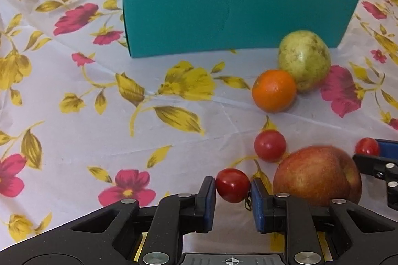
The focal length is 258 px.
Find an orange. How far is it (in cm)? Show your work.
Position in the image: (274, 90)
Edges: (251, 91), (297, 91)
Apparent span = 297 - 251 = 46 px
Real span ≈ 4.3 cm
Depth = focal length · real span / apparent span = 258 · 4.3 / 46 = 24.1 cm
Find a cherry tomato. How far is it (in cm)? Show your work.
Position in the image: (232, 185)
Edges: (232, 168), (232, 203)
Apparent span = 203 - 168 = 35 px
Real span ≈ 2.0 cm
Depth = focal length · real span / apparent span = 258 · 2.0 / 35 = 14.7 cm
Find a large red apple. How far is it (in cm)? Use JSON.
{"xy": [316, 175], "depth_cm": 15.4}
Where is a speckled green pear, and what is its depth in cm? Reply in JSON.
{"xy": [304, 59], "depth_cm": 23.3}
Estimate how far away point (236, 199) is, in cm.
13.9
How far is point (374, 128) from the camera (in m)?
0.256
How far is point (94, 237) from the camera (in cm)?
6.5
